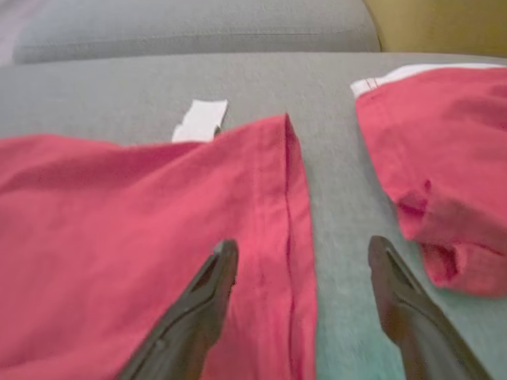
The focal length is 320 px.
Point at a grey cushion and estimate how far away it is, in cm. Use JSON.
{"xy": [142, 8], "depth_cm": 44.5}
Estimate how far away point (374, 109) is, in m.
0.196
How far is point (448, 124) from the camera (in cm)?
15.8
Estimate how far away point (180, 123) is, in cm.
21.3
